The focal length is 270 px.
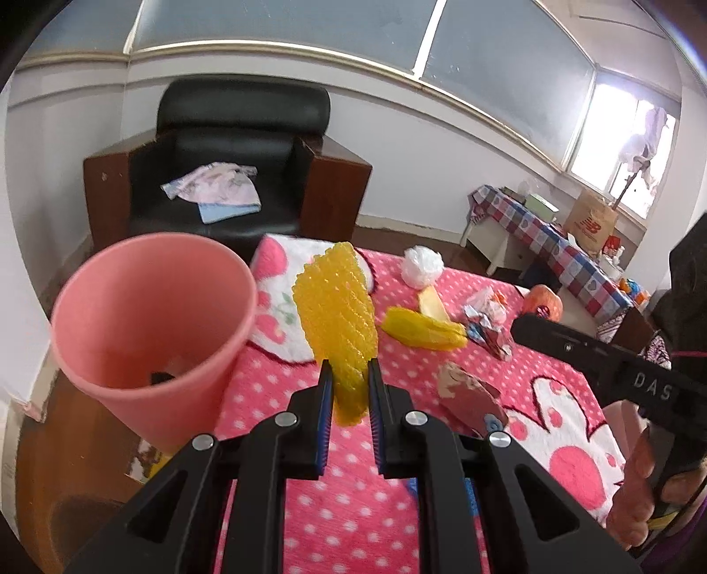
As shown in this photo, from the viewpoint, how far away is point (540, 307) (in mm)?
370

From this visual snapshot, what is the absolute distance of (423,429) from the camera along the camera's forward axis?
73 mm

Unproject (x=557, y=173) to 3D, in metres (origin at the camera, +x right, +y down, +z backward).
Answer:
(1.787, -1.097, -1.672)

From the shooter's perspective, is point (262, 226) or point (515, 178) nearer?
point (262, 226)

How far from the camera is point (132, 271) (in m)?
0.26

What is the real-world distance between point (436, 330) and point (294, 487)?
0.21 m

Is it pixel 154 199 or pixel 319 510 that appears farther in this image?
pixel 154 199

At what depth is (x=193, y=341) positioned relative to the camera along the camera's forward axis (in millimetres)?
348

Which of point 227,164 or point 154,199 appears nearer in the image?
point 154,199

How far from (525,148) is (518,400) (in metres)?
2.04

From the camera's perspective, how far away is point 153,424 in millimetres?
177

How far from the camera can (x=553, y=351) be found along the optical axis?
120mm

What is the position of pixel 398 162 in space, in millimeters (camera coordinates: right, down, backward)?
(282, -825, -1476)

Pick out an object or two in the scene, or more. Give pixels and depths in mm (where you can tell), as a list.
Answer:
- pink bin (150, 327): 303 mm
- black armchair (239, 177): 854 mm
- yellow foam net (336, 318)

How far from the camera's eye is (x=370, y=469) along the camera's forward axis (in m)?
0.18

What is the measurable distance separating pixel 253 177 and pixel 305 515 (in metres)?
1.12

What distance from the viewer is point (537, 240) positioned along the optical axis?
131.3cm

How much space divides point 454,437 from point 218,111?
1.32m
